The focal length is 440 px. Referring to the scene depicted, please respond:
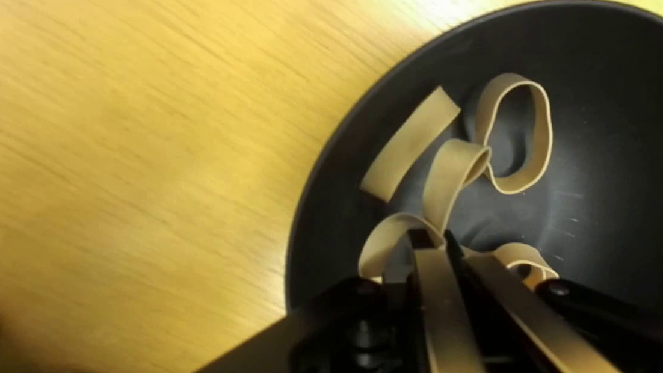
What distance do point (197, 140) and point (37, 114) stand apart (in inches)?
2.33

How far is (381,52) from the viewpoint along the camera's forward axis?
0.599 ft

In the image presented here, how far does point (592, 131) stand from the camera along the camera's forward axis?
0.187 meters

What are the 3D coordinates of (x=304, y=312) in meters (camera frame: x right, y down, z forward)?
(-0.007, 0.031, 0.107)

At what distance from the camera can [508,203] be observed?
0.659 ft

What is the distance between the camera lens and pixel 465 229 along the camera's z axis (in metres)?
0.202

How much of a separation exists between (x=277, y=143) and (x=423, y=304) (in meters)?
0.107

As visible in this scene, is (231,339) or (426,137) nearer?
(426,137)

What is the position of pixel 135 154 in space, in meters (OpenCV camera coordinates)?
(-0.080, -0.013, 0.184)

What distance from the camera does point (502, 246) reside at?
205 millimetres

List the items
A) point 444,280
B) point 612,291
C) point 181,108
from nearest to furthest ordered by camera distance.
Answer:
point 444,280 → point 181,108 → point 612,291

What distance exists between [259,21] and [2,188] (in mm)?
122

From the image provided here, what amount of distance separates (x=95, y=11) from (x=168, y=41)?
0.087 ft

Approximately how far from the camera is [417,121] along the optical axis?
0.601 ft

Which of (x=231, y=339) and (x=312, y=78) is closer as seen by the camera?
(x=312, y=78)

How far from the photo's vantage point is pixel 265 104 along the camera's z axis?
0.604 ft

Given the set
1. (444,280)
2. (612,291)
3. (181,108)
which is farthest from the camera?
(612,291)

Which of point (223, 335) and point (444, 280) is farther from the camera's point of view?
point (223, 335)

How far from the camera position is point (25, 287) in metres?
0.195

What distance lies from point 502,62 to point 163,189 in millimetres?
148

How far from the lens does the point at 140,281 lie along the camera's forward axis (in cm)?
20.0

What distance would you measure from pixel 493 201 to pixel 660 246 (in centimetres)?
7.7

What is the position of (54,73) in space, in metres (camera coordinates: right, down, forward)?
(-0.104, -0.043, 0.172)
